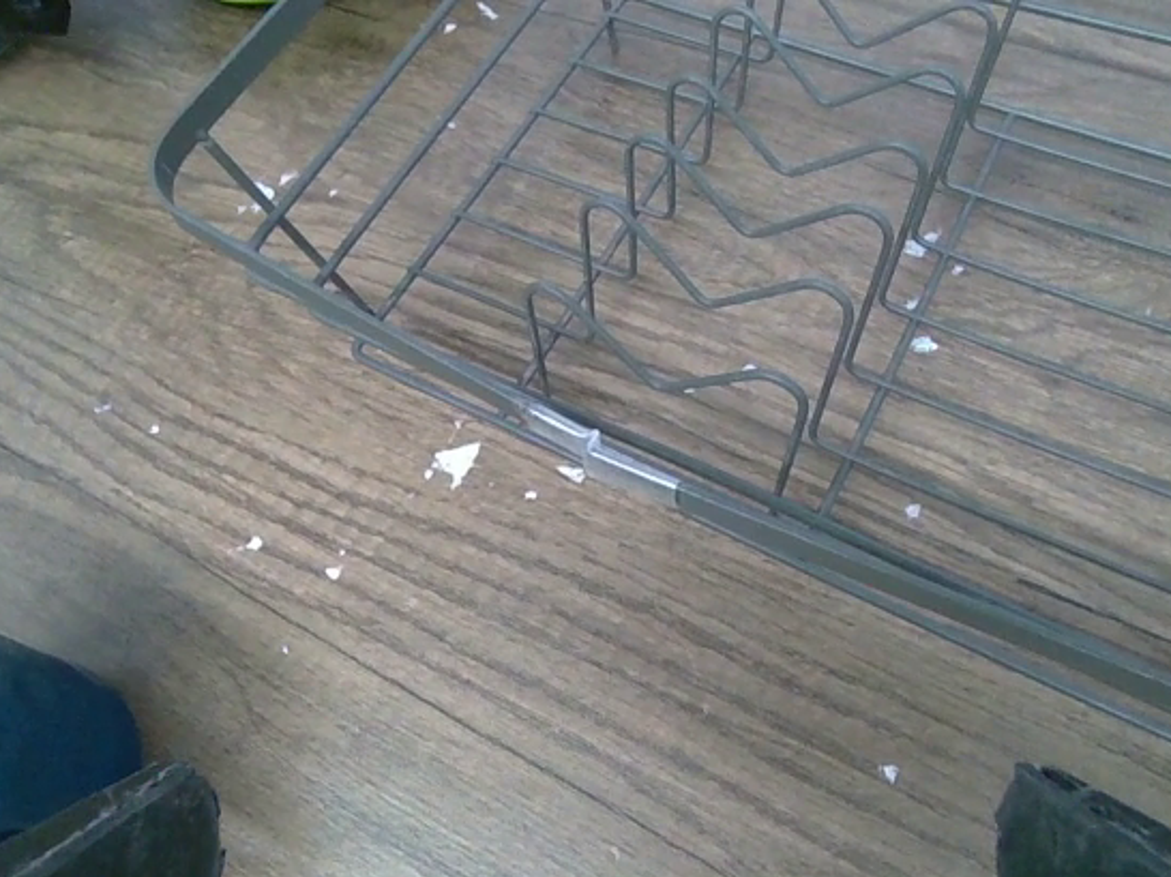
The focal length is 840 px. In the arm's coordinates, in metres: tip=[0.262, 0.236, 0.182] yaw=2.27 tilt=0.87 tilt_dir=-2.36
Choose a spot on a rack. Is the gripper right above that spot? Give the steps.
Rack: pixel (858, 284)
Spot straight below the gripper: (660, 862)
Error right in the picture ≈ 0.081 m
Error up in the picture ≈ 0.202 m
Picture right, in the arm's axes = (cos(yaw), sin(yaw)) = (cos(2.27), sin(2.27)) = (-0.644, 0.765)
Picture up, in the arm's axes = (-sin(yaw), cos(yaw)) = (-0.765, -0.644)
Move = error right * picture right + error up * picture up = 0.081 * (-0.644, 0.765) + 0.202 * (-0.765, -0.644) = (-0.207, -0.068) m
Target = tip + move = (0.262, 0.236) + (-0.207, -0.068) = (0.055, 0.168) m
Distance to move = sqrt((-0.207)^2 + (-0.068)^2) = 0.218 m
Lined up (within 0.02 m)? 0.218 >= 0.02, so no
